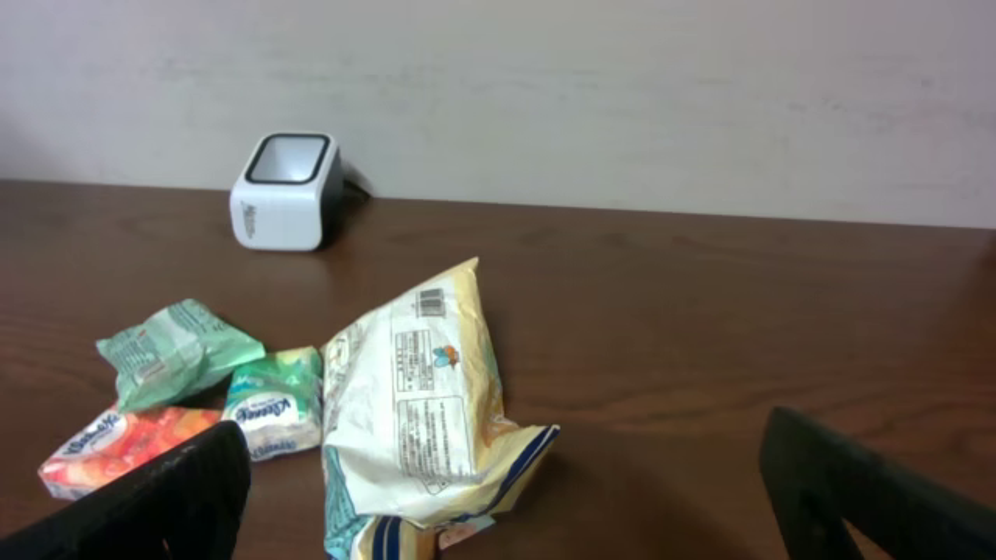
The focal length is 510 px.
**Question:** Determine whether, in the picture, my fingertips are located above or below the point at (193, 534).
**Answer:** above

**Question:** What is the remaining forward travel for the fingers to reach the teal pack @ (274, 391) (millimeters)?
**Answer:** 160 millimeters

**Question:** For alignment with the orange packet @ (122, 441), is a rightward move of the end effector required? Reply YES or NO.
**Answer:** NO

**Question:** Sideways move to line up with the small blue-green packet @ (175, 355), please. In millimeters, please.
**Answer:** left: 193 millimeters

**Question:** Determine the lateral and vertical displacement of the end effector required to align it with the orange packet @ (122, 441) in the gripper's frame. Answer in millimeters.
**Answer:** left: 197 millimeters / down: 117 millimeters

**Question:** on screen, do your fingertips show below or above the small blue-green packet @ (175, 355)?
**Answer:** below

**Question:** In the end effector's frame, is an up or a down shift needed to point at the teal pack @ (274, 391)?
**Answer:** down

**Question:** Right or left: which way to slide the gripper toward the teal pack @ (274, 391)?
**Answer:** left

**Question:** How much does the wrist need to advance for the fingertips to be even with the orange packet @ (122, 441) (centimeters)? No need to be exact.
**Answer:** 13 centimeters

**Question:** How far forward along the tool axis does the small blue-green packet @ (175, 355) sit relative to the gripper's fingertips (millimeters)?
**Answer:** 181 millimeters

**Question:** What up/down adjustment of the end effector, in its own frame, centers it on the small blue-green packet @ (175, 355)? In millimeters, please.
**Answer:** down: 96 millimeters

